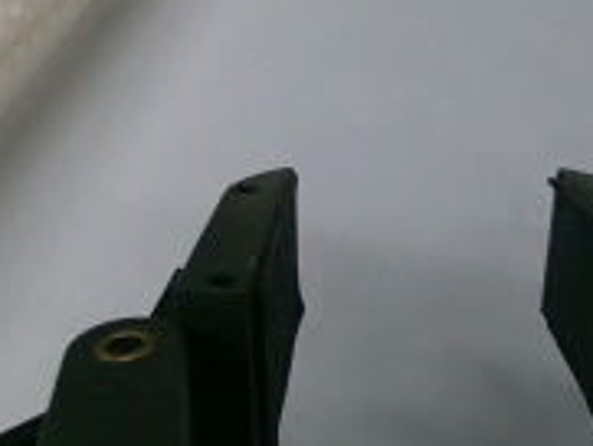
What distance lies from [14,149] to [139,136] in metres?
0.031

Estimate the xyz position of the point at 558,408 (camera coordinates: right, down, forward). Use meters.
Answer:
(0.045, 0.032, 0.120)

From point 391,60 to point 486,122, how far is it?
0.102 ft

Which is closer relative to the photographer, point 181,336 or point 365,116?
point 181,336

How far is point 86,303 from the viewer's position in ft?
0.491

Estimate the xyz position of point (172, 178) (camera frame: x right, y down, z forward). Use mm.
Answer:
(-28, -10, 165)

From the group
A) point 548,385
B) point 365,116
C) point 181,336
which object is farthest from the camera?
point 365,116

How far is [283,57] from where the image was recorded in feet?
0.598

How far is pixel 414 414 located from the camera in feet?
0.408

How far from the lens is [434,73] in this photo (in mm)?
170

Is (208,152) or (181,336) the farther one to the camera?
(208,152)

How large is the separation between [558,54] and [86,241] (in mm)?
118

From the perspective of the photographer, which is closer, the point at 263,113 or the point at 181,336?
the point at 181,336

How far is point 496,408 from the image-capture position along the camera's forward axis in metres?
0.122

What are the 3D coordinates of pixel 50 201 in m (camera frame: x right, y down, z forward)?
(-0.055, -0.005, 0.167)

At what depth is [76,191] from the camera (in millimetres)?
167

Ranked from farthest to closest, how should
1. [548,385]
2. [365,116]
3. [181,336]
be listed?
[365,116]
[548,385]
[181,336]

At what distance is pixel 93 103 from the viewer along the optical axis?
0.183m

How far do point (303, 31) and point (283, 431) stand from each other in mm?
105

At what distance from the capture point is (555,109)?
0.517 ft

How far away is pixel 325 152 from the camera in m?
0.162

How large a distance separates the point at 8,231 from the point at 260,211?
93 millimetres
